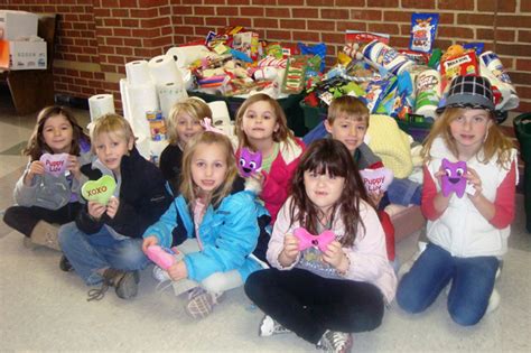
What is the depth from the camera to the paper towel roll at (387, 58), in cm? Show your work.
Edge pixels: (365, 44), (408, 69)
True span across the view ~ 29.1 cm
Span in pixels = sqrt((408 - 365)**2 + (69 - 44)**2) = 50 px
Focal length ~ 570 px
Depth = focal length * true span / span in pixels = 570 * 29.1 / 50 = 331.7 cm
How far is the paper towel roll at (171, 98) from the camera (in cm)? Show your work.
Edge pixels: (167, 82), (167, 119)
True span across the view ~ 22.1 cm
Span in pixels = 119 - 82 = 37 px
Depth = focal length * true span / span in pixels = 570 * 22.1 / 37 = 340.5 cm
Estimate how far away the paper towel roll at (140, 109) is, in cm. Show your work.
Edge pixels: (141, 84), (148, 137)
True span across the view ~ 33.0 cm
Span in pixels = sqrt((148 - 141)**2 + (137 - 84)**2) = 53 px
Depth = focal length * true span / span in pixels = 570 * 33.0 / 53 = 354.9 cm
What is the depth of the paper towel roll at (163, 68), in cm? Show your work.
Edge pixels: (149, 70), (179, 70)
True span across the view ~ 18.7 cm
Span in pixels = 179 - 149 = 30 px
Depth = focal length * true span / span in pixels = 570 * 18.7 / 30 = 355.3 cm
